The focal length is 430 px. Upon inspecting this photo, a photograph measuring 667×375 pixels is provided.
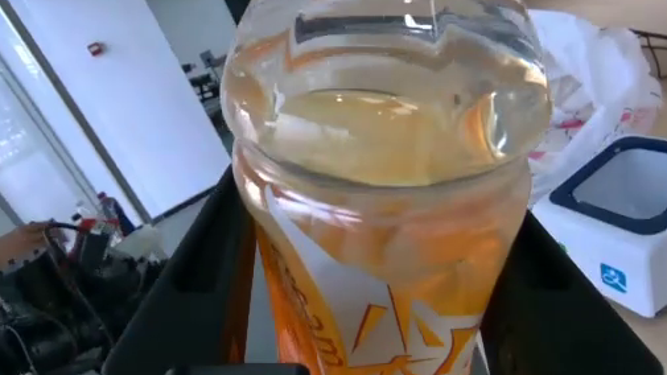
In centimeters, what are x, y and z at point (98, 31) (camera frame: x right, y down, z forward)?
(-180.0, -119.9, 324.2)

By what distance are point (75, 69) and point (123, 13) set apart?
1.867ft

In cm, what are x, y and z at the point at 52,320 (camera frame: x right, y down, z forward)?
(-31.6, 14.9, 48.1)

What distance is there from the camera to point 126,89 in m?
3.40

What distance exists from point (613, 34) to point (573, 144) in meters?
0.15

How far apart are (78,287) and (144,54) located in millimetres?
3301

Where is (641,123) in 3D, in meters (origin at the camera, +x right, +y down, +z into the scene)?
(0.323, -0.067, 0.455)

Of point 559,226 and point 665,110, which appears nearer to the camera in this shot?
point 559,226

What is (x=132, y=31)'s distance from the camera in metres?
3.29

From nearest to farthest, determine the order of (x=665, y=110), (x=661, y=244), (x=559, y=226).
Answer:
1. (x=661, y=244)
2. (x=559, y=226)
3. (x=665, y=110)

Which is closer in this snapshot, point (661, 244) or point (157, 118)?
point (661, 244)

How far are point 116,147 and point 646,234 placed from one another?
149.87 inches

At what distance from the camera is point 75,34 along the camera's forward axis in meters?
3.22

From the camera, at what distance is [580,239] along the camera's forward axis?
31.4 cm

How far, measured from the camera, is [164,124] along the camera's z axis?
11.577 ft

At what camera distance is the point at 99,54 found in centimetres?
328.7

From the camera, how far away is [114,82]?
3364mm

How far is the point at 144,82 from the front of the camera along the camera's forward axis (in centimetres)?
340.6

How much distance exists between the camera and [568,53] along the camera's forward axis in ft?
1.76

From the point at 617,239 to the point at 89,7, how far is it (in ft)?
12.49

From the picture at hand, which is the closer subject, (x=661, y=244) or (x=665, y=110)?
(x=661, y=244)

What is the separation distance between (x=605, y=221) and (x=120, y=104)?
12.187ft

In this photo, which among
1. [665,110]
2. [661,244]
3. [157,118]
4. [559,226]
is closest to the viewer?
[661,244]
